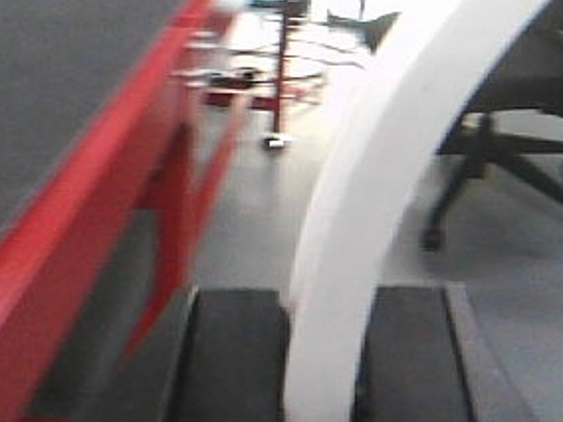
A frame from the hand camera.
Prompt: Which is further off, the PVC pipe at x=464, y=16 or the red table at x=88, y=216? Answer in a sentence.
Response: Measured from the camera, the farther of the PVC pipe at x=464, y=16 and the red table at x=88, y=216 is the red table.

Prompt: Tell me the distance from the viewpoint to the surface at x=195, y=333. [mm] A rough figure will do. Answer in a sentence.
Response: In camera coordinates, the surface at x=195, y=333 has a depth of 106 millimeters.

Prompt: distance from camera to the surface at x=30, y=129? [mm] A rough figure will do. Answer in a sentence.
Response: The picture puts the surface at x=30, y=129 at a depth of 903 millimeters.

Prompt: Which one's nearer, the surface at x=411, y=258 or the surface at x=215, y=351? Answer in a sentence.
Response: Of the surface at x=215, y=351 and the surface at x=411, y=258, the one nearer the lens is the surface at x=215, y=351.

Prompt: What's the camera depth reading for the surface at x=88, y=201? [mm] A rough figure will do. Answer in a sentence.
Response: The surface at x=88, y=201 is at a depth of 807 millimeters.

Prompt: What's the z-distance of the surface at x=252, y=179 from the camera? [mm] A rough figure will do. Answer in a sentence.
Response: The distance between the lens and the surface at x=252, y=179 is 2461 millimeters.

Prompt: What distance separates the surface at x=16, y=319 from the camera? [mm] A rough figure will do. Answer in a sentence.
Response: From the look of it, the surface at x=16, y=319 is 623 millimeters from the camera.

